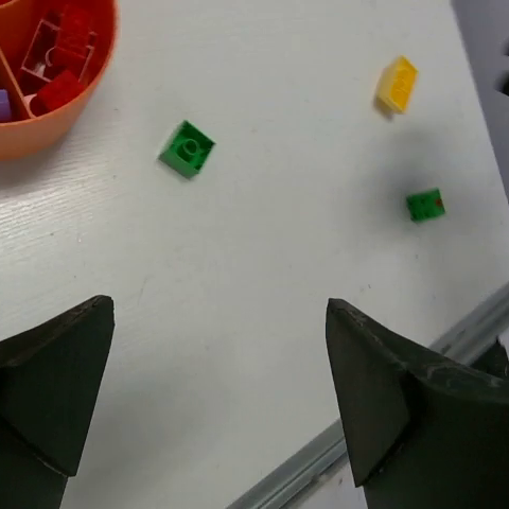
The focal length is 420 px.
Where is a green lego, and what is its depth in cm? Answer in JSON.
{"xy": [185, 154], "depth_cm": 33.6}
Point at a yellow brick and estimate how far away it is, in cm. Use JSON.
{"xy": [395, 89], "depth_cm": 46.4}
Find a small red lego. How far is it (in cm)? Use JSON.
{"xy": [65, 87], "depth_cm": 23.5}
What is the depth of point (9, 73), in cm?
20.7
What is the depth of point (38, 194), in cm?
29.8
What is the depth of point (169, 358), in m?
0.338
